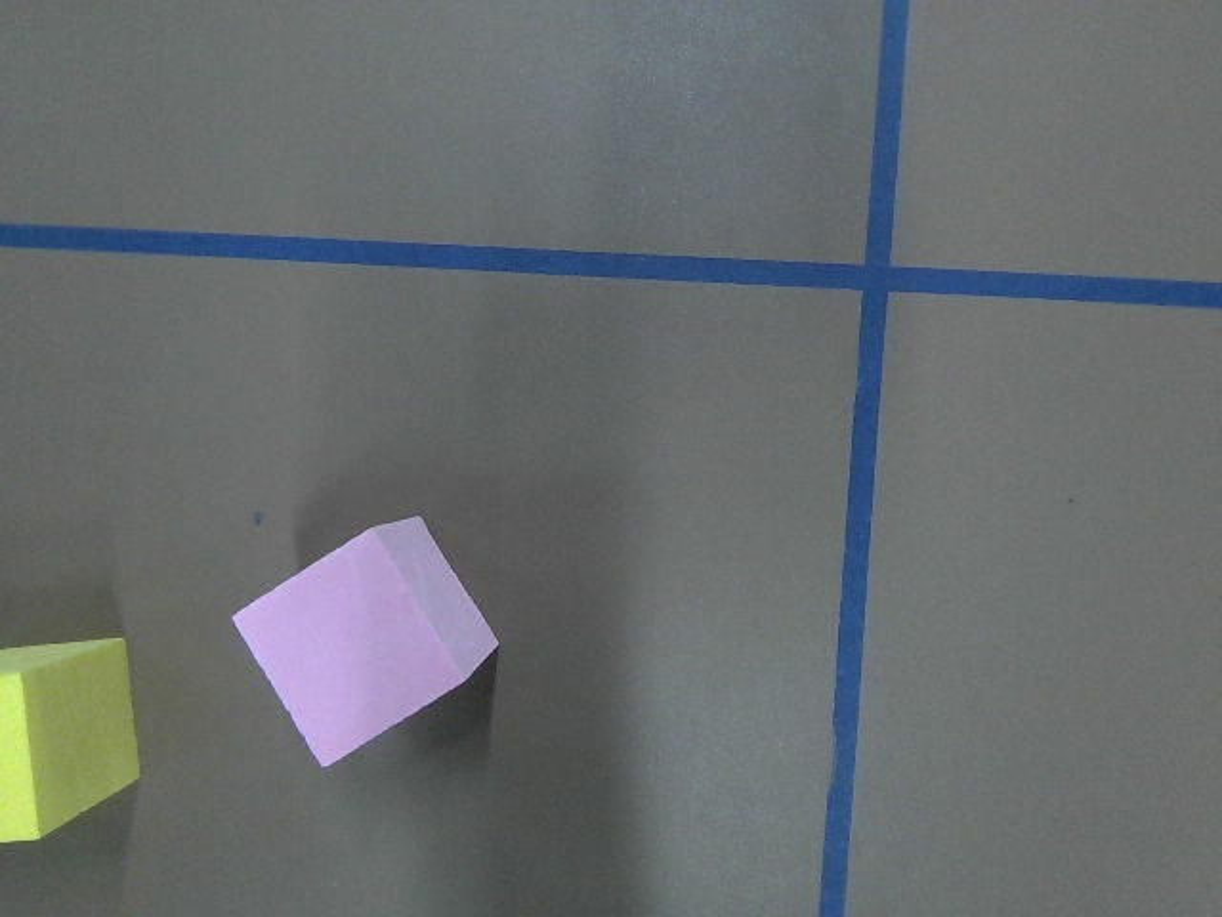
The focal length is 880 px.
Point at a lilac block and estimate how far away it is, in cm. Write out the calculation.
Location: (359, 640)
Endpoints: (275, 693), (457, 581)
Apparent size = √((457 - 275)² + (693 - 581)²) = 214 px
Actual size ≈ 7.8 cm
Distance from the camera = focal length · actual size / apparent size = 880 · 7.8 / 214 = 32.1 cm
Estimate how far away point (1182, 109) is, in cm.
34.6
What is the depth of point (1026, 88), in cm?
35.0
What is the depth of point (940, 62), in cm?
35.3
